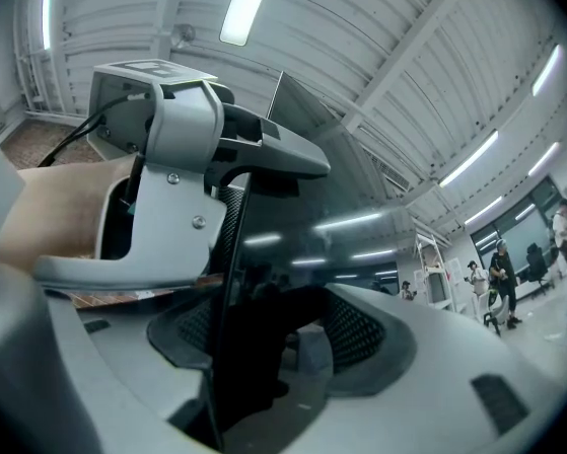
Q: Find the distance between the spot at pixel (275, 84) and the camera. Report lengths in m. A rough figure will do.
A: 1.20 m
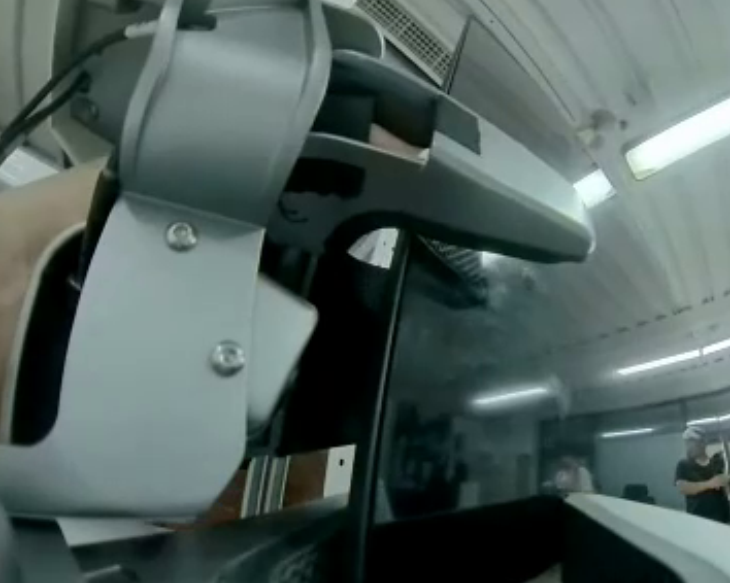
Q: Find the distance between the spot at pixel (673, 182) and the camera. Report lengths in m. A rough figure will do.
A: 1.24 m
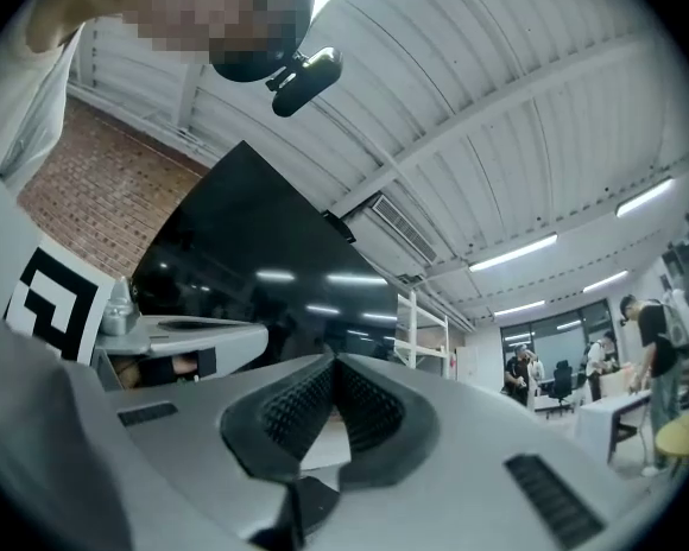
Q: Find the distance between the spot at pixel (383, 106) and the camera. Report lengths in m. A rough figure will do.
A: 1.13 m
